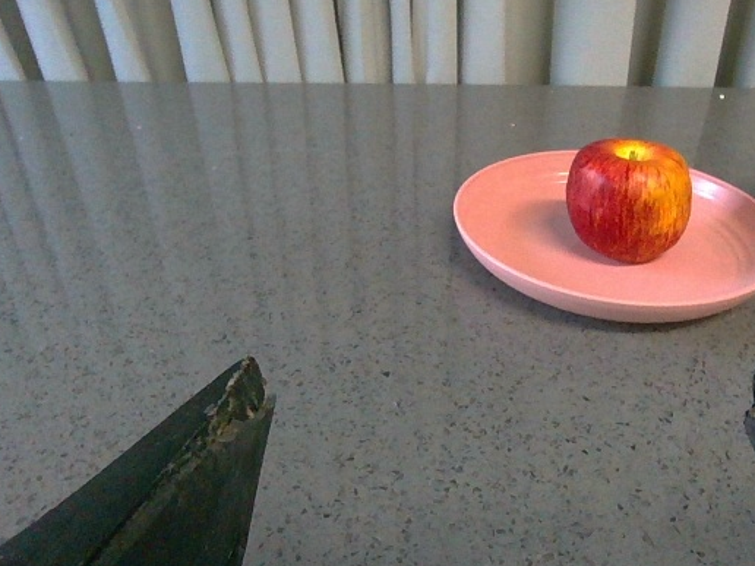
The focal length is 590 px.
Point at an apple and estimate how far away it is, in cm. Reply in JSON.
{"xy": [629, 189], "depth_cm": 31.1}
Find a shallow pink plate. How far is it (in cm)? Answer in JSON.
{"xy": [509, 208], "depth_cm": 39.7}
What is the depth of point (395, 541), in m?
0.197
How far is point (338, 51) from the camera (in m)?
0.706
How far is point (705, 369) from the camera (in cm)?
27.4
